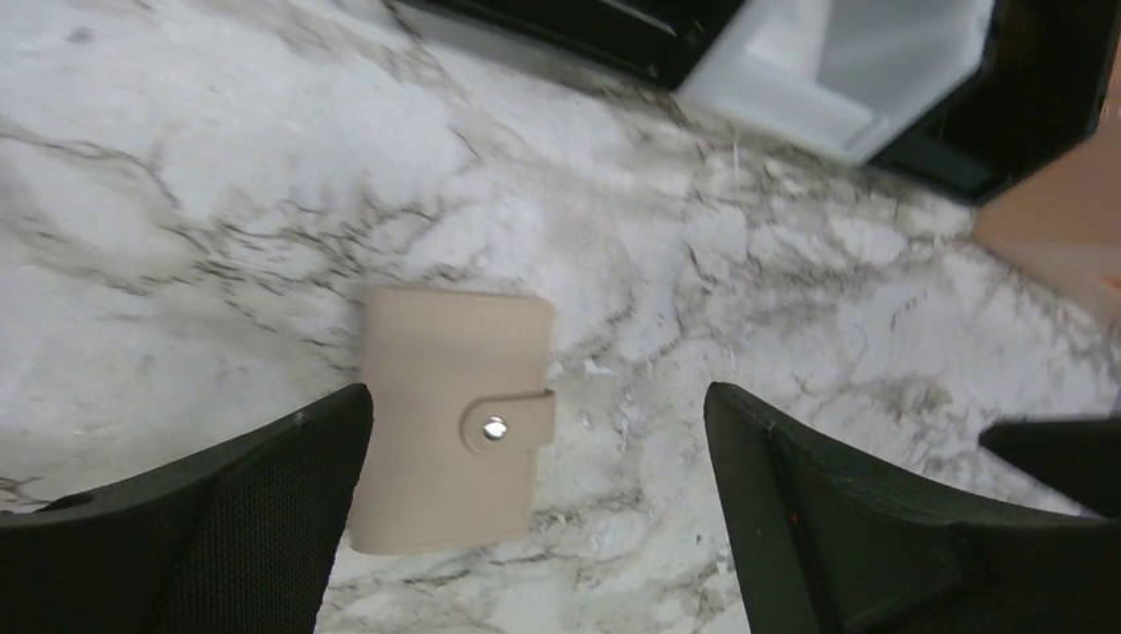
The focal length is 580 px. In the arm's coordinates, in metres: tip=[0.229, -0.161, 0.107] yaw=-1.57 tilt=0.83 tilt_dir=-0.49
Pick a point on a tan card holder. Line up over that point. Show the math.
Tan card holder: at (456, 344)
Going straight down, the gripper lands at: (439, 335)
Offset right in the picture ≈ 0.007 m
Offset up in the picture ≈ -0.004 m
Picture right, in the arm's axes = (cos(yaw), sin(yaw)) = (cos(-1.57), sin(-1.57)) = (0.001, -1.000)
Picture up, in the arm's axes = (-sin(yaw), cos(yaw)) = (1.000, 0.001)
Move = offset right × picture right + offset up × picture up = 0.007 × (0.001, -1.000) + (-0.004) × (1.000, 0.001) = (-0.004, -0.007) m
Goal = tip + move = (0.229, -0.161) + (-0.004, -0.007) = (0.225, -0.168) m
Distance to move = √((-0.004)² + (-0.007)²) = 0.008 m
Lined up already (within 0.02 m)? 0.008 < 0.02, so yes
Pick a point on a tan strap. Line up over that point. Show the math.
Tan strap: at (524, 412)
Going straight down, the gripper lands at: (439, 335)
Offset right in the picture ≈ 0.033 m
Offset up in the picture ≈ -0.034 m
Picture right, in the arm's axes = (cos(yaw), sin(yaw)) = (cos(-1.57), sin(-1.57)) = (0.001, -1.000)
Picture up, in the arm's axes = (-sin(yaw), cos(yaw)) = (1.000, 0.001)
Move = offset right × picture right + offset up × picture up = 0.033 × (0.001, -1.000) + (-0.034) × (1.000, 0.001) = (-0.034, -0.033) m
Goal = tip + move = (0.229, -0.161) + (-0.034, -0.033) = (0.195, -0.194) m
Distance to move = √((-0.034)² + (-0.033)²) = 0.047 m
Lined up already (within 0.02 m)? 0.047 ≥ 0.02, so no
